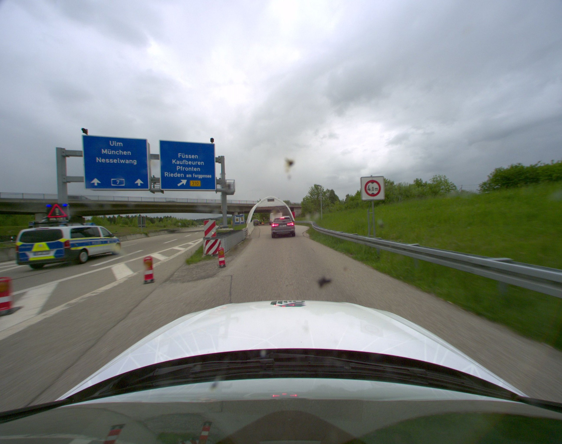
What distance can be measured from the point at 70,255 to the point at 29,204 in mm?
47440

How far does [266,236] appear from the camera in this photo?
65.1 ft

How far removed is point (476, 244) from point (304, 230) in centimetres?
1772

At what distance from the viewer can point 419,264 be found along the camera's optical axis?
5067 mm

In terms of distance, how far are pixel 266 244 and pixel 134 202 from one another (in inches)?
1866

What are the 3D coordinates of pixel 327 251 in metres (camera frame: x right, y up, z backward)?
(1.91, -1.36, -9.50)

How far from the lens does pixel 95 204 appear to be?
1720 inches

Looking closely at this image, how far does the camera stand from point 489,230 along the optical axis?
633 cm

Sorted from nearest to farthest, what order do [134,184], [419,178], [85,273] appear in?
[85,273]
[134,184]
[419,178]

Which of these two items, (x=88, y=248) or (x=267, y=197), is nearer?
(x=88, y=248)

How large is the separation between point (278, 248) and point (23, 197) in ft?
177

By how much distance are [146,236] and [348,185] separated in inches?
1633

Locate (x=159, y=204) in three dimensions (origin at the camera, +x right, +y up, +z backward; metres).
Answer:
(-30.33, 3.83, -50.68)

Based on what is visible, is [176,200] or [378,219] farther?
[176,200]

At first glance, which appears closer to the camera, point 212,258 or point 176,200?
point 212,258

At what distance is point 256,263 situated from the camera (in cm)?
771

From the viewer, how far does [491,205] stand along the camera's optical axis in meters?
8.58

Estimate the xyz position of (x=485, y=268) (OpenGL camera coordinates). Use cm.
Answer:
(328, -77, -345)

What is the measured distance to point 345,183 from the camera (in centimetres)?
941

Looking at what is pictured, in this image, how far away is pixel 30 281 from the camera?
6963 mm

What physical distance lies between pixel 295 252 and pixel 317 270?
11.6 feet

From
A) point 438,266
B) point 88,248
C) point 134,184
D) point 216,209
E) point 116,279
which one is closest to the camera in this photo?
point 438,266

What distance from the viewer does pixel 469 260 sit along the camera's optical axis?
365 cm
